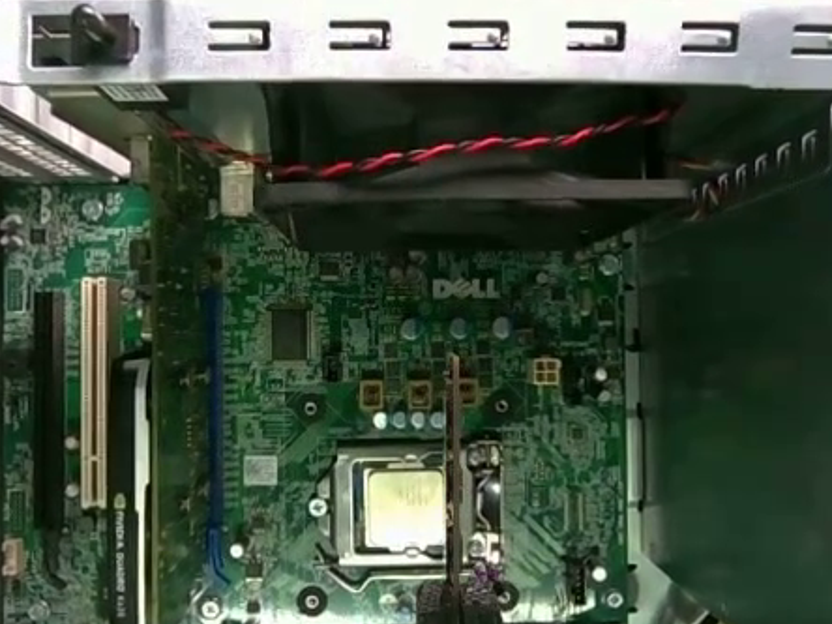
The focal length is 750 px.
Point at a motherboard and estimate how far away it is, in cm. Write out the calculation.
Position in the image: (231, 418)
Opposite edges: (5, 452), (623, 440)
Size in pixels = sqrt((623 - 5)**2 + (452 - 440)**2) = 618 px
True size ~ 24.2 cm
Depth = focal length * true size / size in pixels = 750 * 24.2 / 618 = 29.4 cm
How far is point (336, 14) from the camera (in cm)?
13.6
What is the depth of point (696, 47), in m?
0.139
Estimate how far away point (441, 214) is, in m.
0.188
